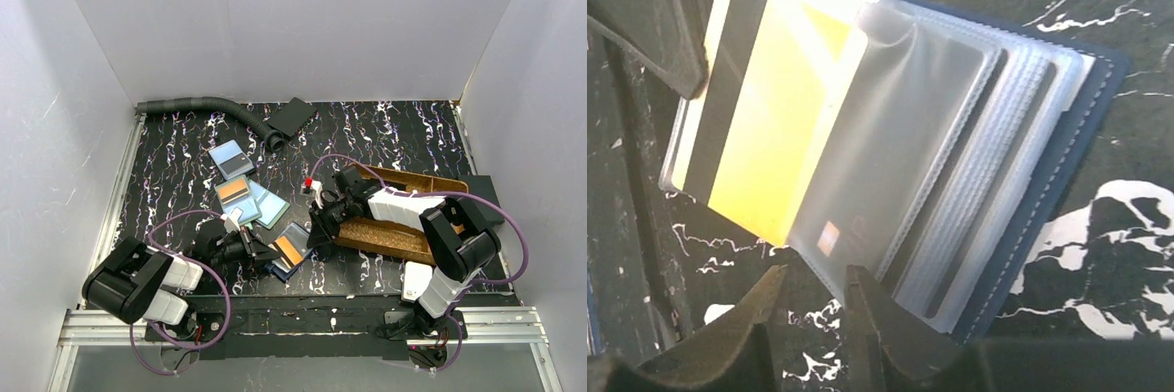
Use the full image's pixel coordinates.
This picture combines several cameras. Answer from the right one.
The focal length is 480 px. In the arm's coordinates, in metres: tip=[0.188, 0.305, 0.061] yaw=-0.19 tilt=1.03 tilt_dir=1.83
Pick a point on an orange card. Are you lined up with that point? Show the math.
Orange card: at (763, 140)
Spot straight below the gripper: (832, 264)
Error right in the picture ≈ -0.022 m
Error up in the picture ≈ 0.044 m
Picture right, in the arm's axes = (cos(yaw), sin(yaw)) = (cos(-0.19), sin(-0.19)) = (0.982, -0.189)
Picture up, in the arm's axes = (-sin(yaw), cos(yaw)) = (0.189, 0.982)
Move = error right × picture right + error up × picture up = -0.022 × (0.982, -0.189) + 0.044 × (0.189, 0.982) = (-0.013, 0.047) m
New position = tip + move = (0.188, 0.305) + (-0.013, 0.047) = (0.175, 0.352) m
Distance to move = √((-0.013)² + 0.047²) = 0.049 m
Lined up (within 0.02 m)? 0.049 ≥ 0.02, so no
